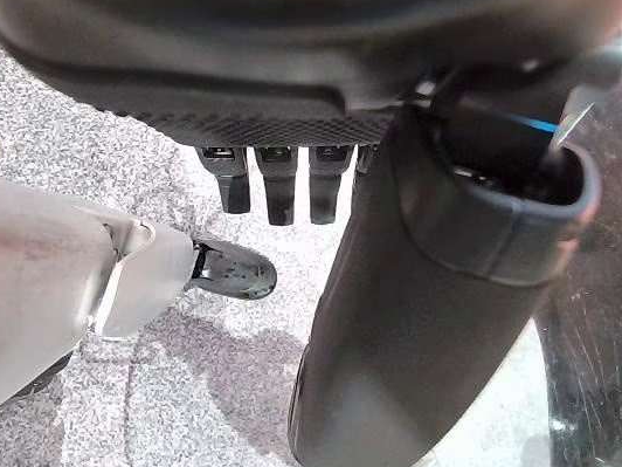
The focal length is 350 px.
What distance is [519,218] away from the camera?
49mm

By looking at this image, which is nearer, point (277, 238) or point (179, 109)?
point (179, 109)

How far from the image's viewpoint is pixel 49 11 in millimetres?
44

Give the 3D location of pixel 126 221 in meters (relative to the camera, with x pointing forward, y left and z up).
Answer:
(0.192, 0.101, 0.006)

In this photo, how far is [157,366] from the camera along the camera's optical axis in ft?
1.50

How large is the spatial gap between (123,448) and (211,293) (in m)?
0.22

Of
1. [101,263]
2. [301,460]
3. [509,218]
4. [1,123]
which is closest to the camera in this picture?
[509,218]

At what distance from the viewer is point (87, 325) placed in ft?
0.53

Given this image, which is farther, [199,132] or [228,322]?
[228,322]

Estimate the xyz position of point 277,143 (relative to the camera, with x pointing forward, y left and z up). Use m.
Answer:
(0.098, 0.009, 0.025)

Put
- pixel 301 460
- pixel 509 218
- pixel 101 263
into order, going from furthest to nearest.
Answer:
pixel 101 263, pixel 301 460, pixel 509 218

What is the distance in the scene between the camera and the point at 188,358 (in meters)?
0.47

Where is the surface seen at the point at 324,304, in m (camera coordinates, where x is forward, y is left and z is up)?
(0.075, -0.003, -0.015)

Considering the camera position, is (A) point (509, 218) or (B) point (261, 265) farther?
(B) point (261, 265)

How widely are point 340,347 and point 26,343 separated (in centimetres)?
10.5

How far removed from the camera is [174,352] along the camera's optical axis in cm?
46.6

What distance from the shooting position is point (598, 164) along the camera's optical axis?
0.23 m

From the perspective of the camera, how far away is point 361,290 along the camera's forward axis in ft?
0.20

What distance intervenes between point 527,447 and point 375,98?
736 millimetres

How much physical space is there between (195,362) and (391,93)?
1.604 feet

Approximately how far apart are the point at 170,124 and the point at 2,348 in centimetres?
8.2

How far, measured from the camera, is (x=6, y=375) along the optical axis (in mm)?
104

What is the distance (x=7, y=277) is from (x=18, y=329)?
20 millimetres
